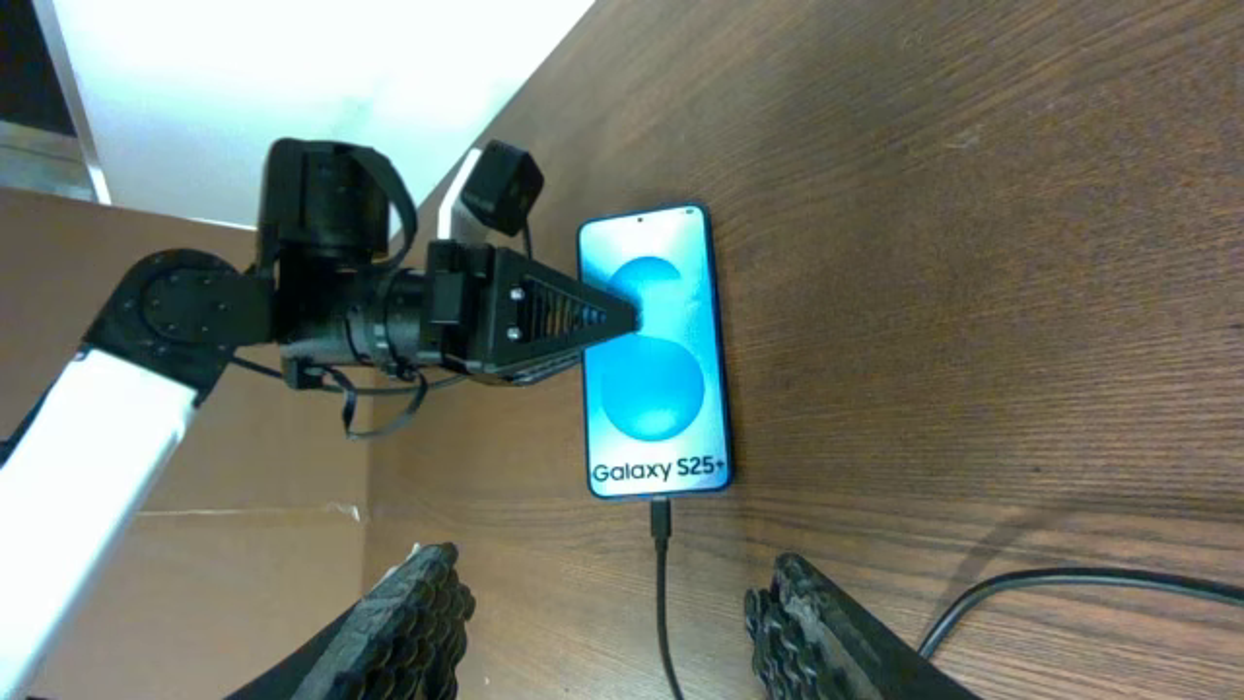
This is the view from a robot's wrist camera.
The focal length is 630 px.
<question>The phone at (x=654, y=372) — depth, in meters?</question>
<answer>~0.343 meters.</answer>
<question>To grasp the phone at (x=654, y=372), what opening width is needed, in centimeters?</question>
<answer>~7.6 centimeters.</answer>
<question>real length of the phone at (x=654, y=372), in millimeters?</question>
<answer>~156 millimeters.</answer>
